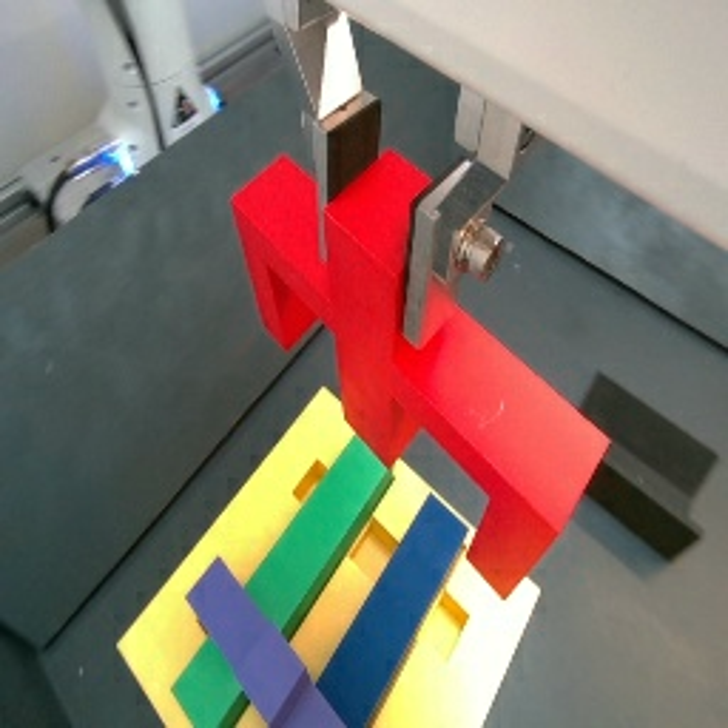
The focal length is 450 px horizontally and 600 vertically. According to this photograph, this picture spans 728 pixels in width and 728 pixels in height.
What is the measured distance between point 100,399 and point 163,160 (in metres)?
0.181

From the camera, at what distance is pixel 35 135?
714 mm

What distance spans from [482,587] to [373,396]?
217 millimetres

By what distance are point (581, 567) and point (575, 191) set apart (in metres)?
0.366

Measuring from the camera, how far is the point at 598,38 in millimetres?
55

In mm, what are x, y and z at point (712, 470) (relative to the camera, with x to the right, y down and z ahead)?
(360, 78, 445)

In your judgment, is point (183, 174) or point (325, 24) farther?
point (183, 174)

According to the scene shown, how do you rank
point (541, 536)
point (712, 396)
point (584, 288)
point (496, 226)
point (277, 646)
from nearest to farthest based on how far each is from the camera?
point (541, 536)
point (277, 646)
point (712, 396)
point (584, 288)
point (496, 226)

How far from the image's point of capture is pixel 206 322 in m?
0.451

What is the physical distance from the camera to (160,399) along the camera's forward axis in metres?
0.426

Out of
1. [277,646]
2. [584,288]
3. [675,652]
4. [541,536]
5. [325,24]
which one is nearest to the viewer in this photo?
[325,24]

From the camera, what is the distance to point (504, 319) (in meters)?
0.540

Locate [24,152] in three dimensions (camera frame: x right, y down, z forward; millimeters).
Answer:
(-535, -261, 712)

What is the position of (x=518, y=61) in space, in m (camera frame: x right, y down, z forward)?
(0.024, -0.033, 0.064)

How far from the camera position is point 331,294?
0.552 ft

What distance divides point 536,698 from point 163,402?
1.250 ft

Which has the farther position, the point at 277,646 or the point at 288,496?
the point at 288,496

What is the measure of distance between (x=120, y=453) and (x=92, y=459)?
0.023m

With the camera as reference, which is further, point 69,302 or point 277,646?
point 69,302

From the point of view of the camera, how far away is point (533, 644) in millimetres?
375

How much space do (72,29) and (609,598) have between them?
0.924 m

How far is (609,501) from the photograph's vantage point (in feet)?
1.373

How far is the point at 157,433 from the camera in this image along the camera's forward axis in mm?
424
